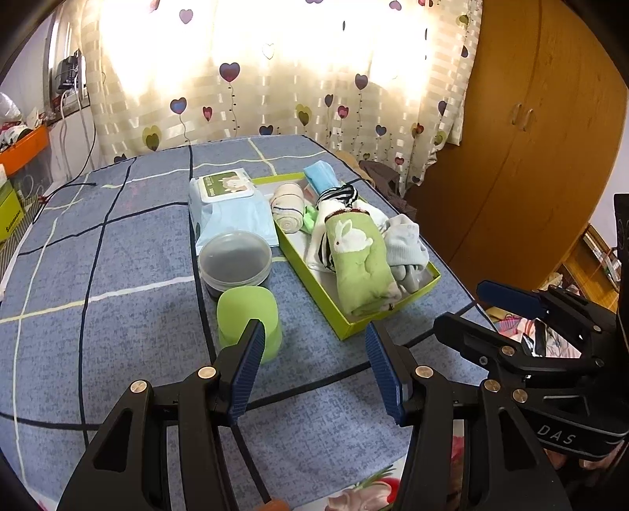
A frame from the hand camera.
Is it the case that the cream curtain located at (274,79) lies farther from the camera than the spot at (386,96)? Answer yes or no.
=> no
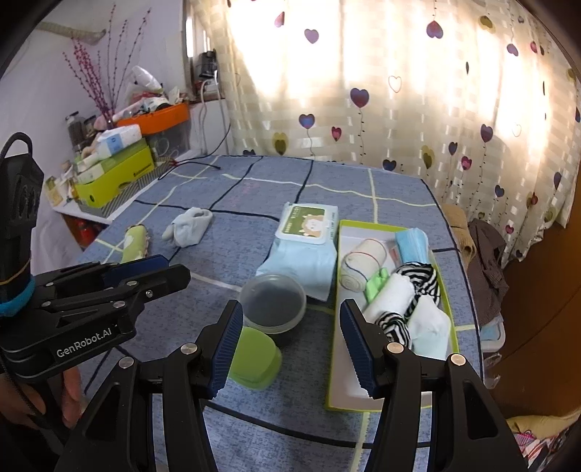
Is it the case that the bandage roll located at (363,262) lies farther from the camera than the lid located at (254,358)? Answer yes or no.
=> yes
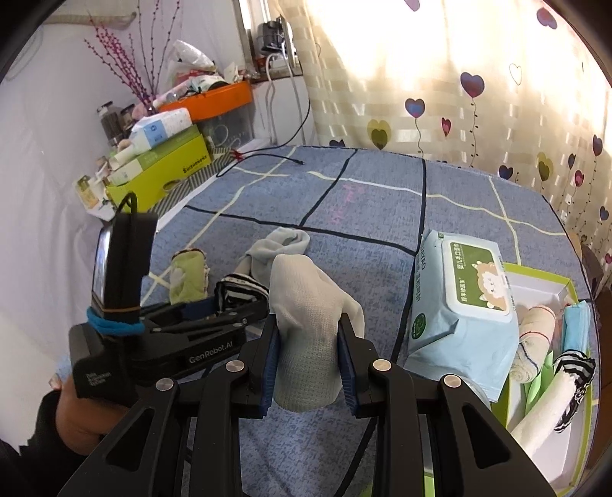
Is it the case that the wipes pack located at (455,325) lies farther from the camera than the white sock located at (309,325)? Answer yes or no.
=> yes
